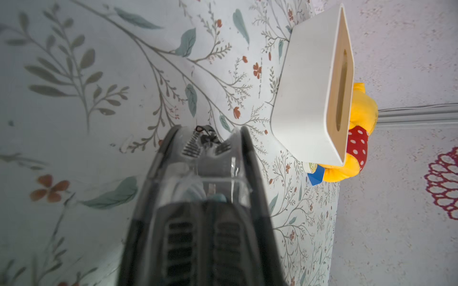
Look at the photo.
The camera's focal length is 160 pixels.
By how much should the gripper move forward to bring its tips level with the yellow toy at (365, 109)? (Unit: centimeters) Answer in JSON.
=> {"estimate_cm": 24.7}
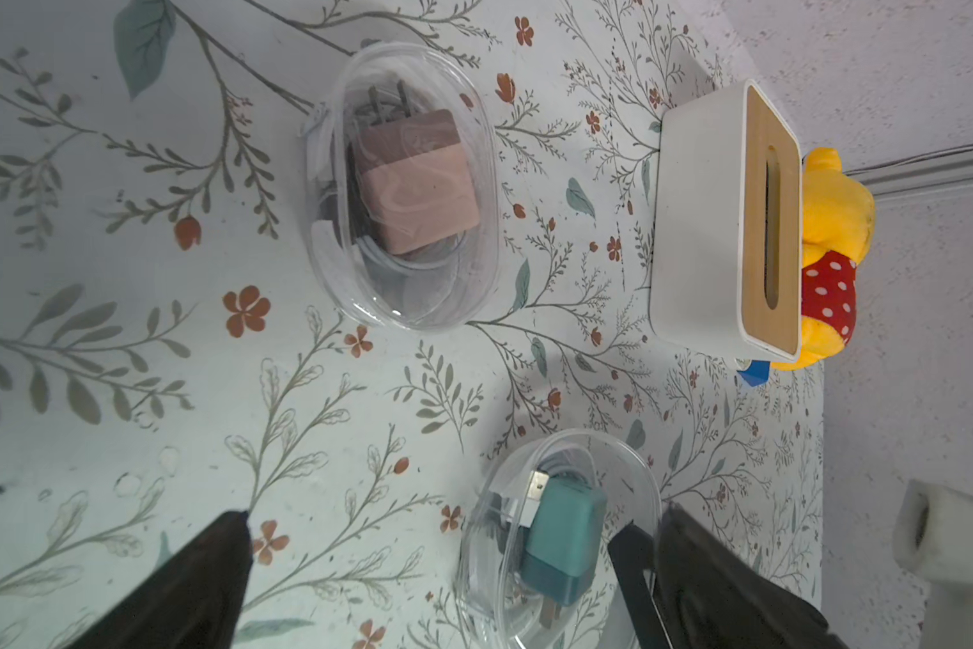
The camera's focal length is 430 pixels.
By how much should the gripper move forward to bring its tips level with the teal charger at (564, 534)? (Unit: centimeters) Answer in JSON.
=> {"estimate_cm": 7.0}
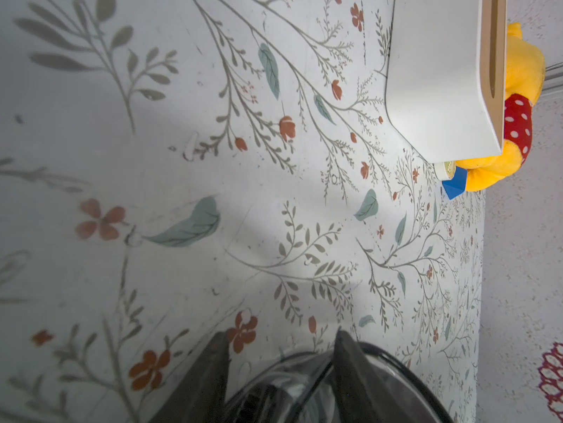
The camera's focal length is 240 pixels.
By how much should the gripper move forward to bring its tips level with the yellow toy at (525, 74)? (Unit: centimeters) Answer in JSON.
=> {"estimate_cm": 27.3}
